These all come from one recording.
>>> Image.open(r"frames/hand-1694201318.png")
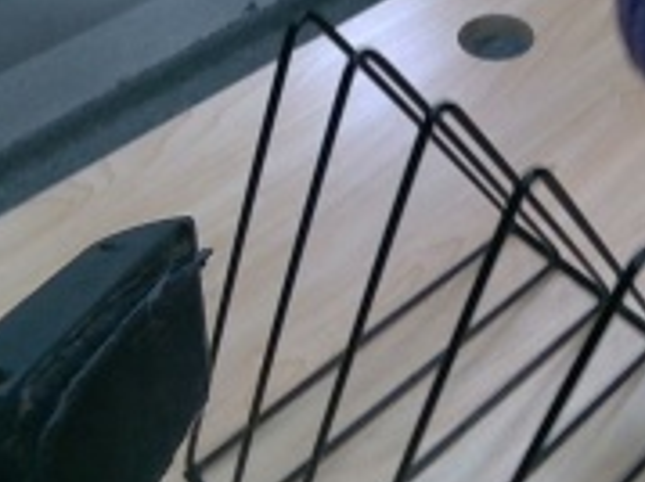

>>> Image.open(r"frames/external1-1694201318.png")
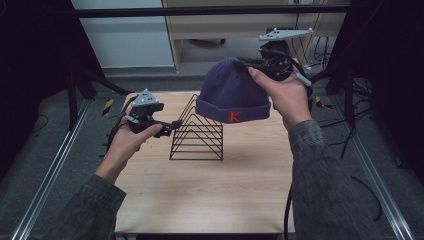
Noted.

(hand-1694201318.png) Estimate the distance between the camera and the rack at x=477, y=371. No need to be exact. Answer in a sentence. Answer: I'd say 34 cm.
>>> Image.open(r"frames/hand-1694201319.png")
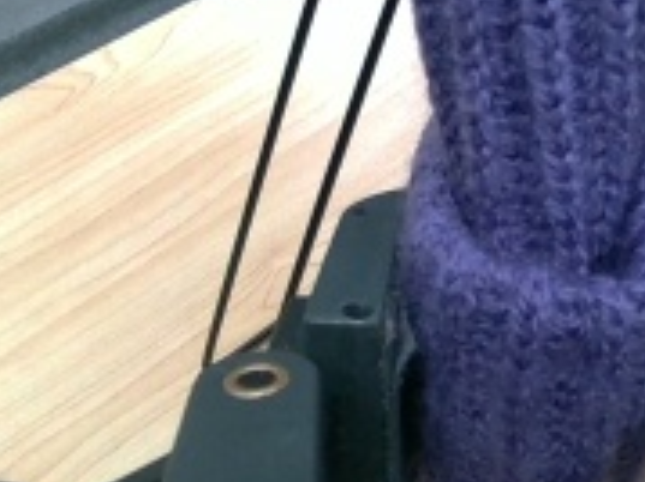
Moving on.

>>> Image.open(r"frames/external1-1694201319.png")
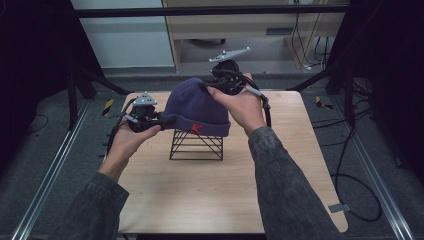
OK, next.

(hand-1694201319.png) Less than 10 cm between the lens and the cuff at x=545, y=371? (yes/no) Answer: Yes.
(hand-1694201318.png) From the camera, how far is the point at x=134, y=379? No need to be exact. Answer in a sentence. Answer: It's 8 cm away.
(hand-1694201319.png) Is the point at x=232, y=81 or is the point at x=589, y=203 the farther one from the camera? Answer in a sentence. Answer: The farther one is the point at x=232, y=81.
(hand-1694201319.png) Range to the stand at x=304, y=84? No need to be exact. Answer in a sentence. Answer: The depth is 40 cm.
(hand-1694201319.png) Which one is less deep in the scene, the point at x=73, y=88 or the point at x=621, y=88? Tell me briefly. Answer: the point at x=621, y=88
